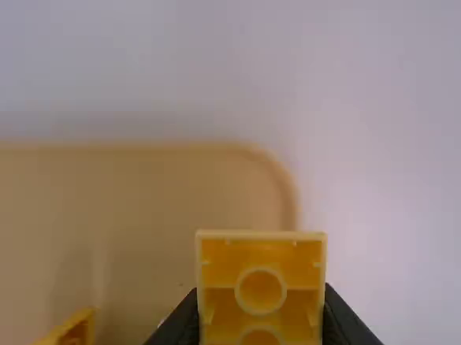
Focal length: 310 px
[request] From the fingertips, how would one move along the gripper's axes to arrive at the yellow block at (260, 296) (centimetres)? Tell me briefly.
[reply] That's 0.0 centimetres to the left, 1.1 centimetres up and 0.9 centimetres back.
